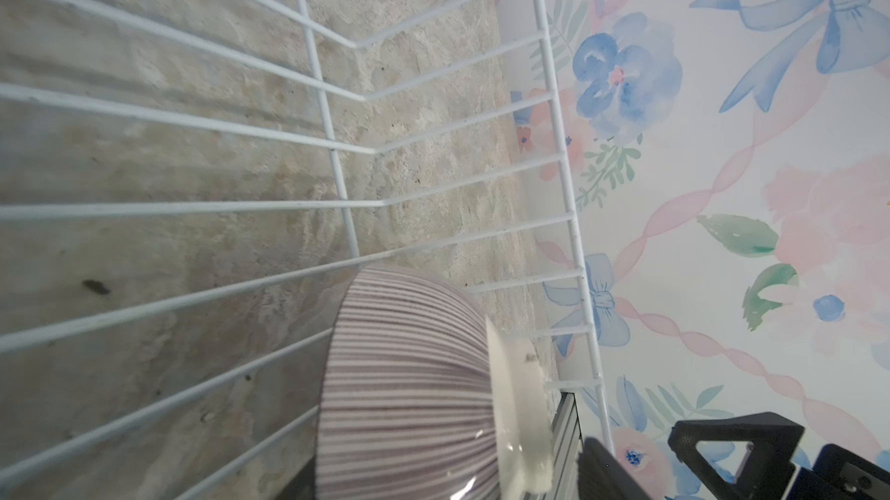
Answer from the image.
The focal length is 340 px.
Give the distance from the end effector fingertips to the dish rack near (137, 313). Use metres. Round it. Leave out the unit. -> 0.11
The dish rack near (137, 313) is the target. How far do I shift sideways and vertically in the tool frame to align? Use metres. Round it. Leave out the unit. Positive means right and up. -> -0.10, 0.03
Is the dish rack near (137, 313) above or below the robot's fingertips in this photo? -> above
